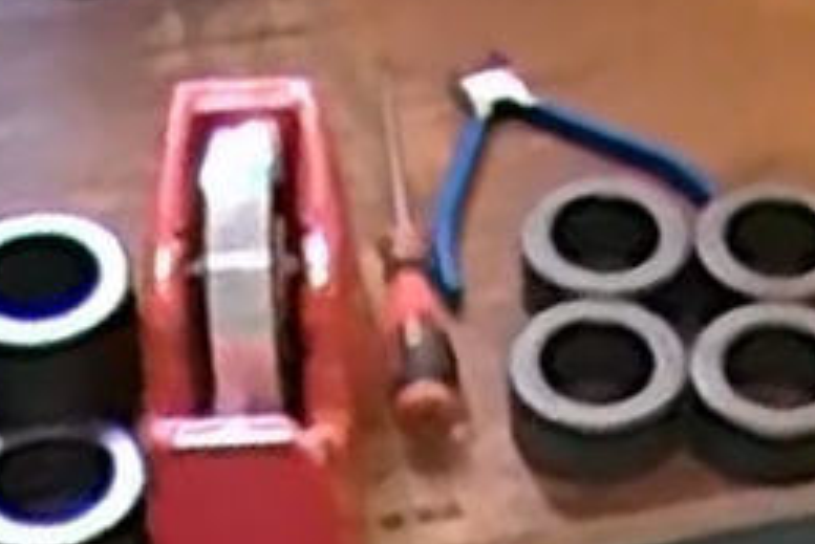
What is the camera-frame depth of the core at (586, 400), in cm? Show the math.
Edges: (596, 298), (596, 481)
Actual size across the line of sight: about 7.1 cm
Size in the image = 481 - 298 = 183 px
Focal length: about 2470 px
Depth = focal length * actual size / size in the image = 2470 * 7.1 / 183 = 95.8 cm
